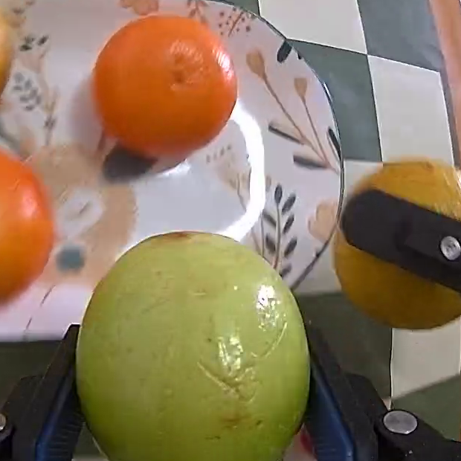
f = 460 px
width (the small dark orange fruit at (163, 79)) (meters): 0.059
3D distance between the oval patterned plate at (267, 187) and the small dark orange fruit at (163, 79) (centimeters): 8.6
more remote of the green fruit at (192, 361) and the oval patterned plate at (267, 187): oval patterned plate
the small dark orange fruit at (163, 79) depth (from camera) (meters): 0.170
